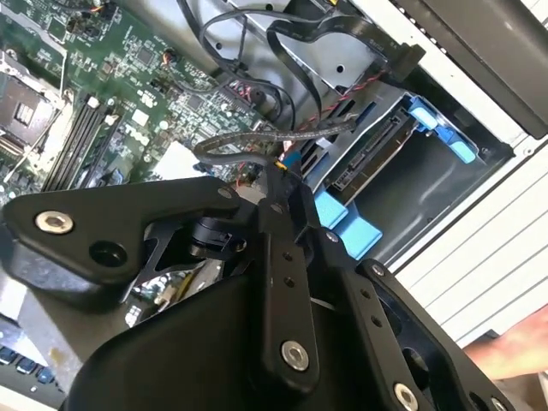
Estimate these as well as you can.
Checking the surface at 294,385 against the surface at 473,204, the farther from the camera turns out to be the surface at 473,204.
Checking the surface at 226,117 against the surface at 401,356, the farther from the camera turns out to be the surface at 226,117.
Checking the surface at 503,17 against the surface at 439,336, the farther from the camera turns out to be the surface at 503,17.
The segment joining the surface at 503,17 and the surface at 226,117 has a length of 0.230 meters.
